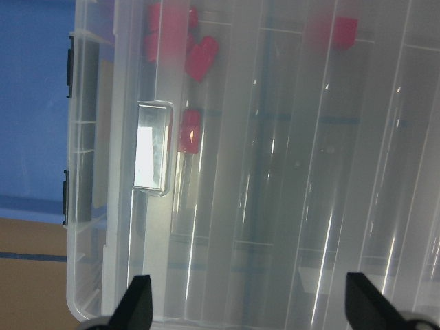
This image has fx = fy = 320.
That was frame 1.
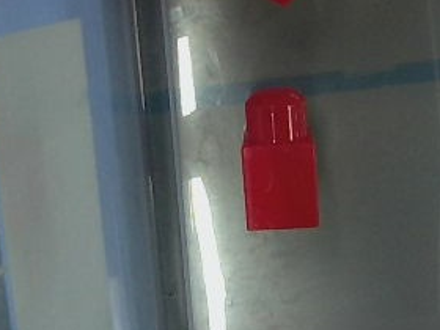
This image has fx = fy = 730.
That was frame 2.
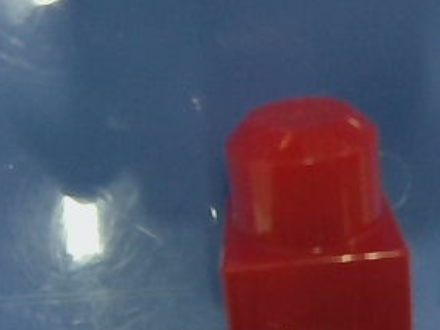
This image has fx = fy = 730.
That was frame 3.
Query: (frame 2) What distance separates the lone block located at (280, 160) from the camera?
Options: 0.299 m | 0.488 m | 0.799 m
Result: 0.299 m
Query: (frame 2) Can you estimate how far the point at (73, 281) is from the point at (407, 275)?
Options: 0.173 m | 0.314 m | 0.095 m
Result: 0.173 m
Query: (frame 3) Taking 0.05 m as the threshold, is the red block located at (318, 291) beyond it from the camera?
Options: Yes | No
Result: Yes
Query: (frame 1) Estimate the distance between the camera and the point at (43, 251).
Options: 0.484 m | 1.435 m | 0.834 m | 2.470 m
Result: 0.484 m
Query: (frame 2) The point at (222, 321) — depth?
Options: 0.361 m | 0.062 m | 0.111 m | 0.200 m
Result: 0.361 m
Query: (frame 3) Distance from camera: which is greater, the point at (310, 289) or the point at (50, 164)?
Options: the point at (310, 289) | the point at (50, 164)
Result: the point at (50, 164)
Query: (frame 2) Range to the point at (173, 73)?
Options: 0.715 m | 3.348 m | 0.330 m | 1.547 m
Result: 0.330 m
